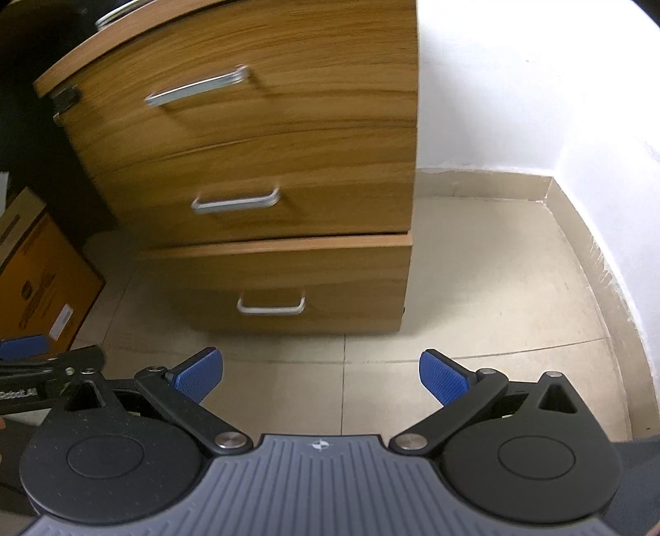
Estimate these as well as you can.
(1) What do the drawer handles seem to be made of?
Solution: They seem to be made of shiny metal.
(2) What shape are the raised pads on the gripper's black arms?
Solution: Round, like flat discs
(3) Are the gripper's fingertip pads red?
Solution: No, the gripper's fingertip pads are blue.
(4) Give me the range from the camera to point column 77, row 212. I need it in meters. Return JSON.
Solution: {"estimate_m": 0.873}
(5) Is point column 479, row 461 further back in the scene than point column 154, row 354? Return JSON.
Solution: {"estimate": false}
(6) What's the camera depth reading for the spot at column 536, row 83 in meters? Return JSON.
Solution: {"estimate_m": 0.508}
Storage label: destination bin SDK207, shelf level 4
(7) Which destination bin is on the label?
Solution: SDK207
